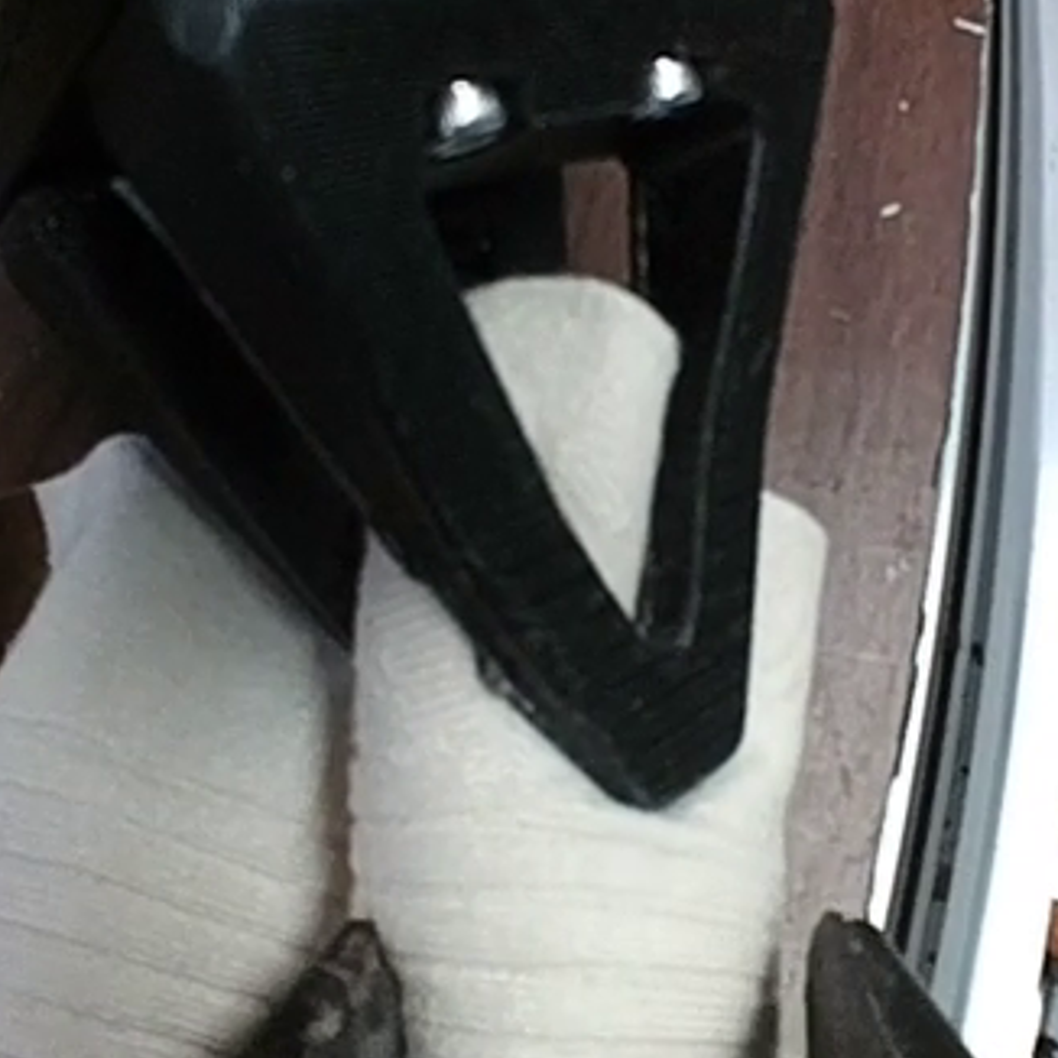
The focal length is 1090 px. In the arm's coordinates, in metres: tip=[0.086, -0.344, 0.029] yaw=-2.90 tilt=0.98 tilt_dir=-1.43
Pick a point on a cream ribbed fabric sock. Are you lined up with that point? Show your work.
Cream ribbed fabric sock: at (579, 936)
Spot straight below the gripper: (607, 971)
Gap right in the picture ≈ -0.005 m
Gap up in the picture ≈ 0.002 m
Picture right, in the arm's axes = (cos(yaw), sin(yaw)) = (cos(-2.90), sin(-2.90)) = (-0.971, -0.239)
Picture up, in the arm's axes = (-sin(yaw), cos(yaw)) = (0.239, -0.971)
Move = gap right · picture right + gap up · picture up = -0.005 · (-0.971, -0.239) + 0.002 · (0.239, -0.971) = (0.005, -0.001) m
Target = tip + move = (0.086, -0.344) + (0.005, -0.001) = (0.091, -0.345) m
Length of the move = √(0.005² + (-0.001)²) = 0.005 m
Lined up (within 0.02 m)? 0.005 < 0.02, so yes
